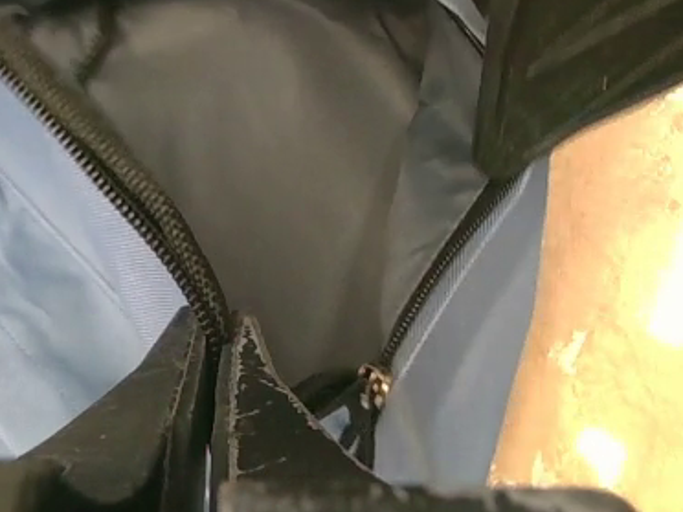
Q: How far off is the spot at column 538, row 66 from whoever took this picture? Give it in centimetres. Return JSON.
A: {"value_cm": 18.4}
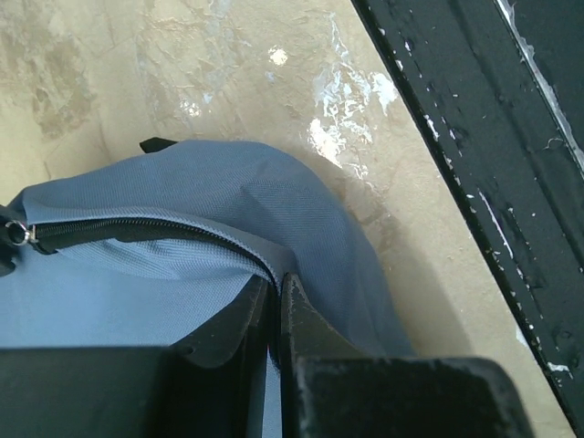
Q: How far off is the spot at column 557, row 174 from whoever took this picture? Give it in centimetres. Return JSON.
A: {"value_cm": 20.1}
